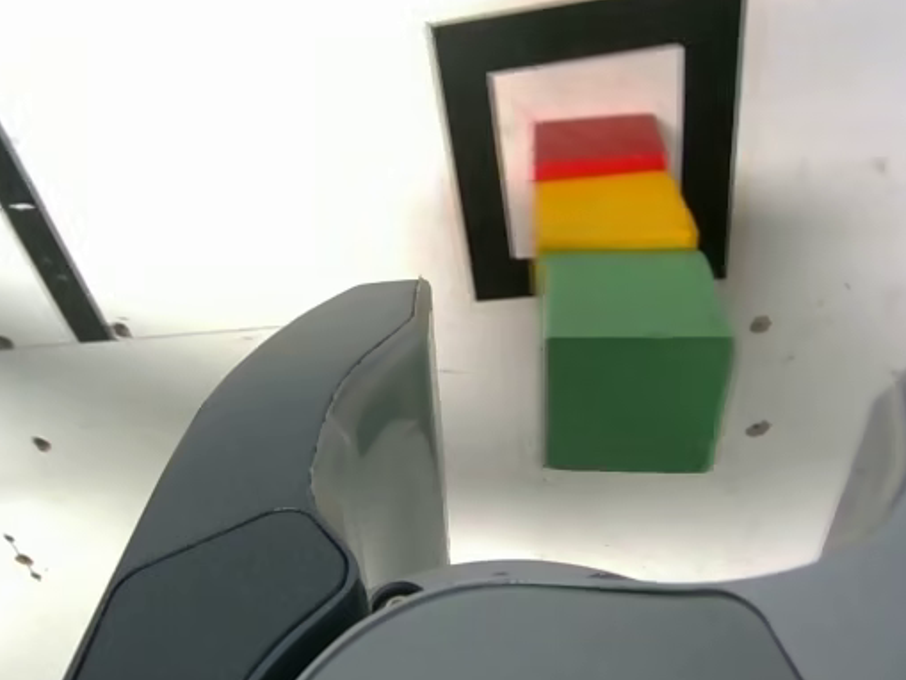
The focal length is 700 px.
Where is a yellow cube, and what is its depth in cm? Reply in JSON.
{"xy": [632, 209], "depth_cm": 18.7}
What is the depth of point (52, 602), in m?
0.466
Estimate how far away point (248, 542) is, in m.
0.073
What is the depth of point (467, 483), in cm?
34.9
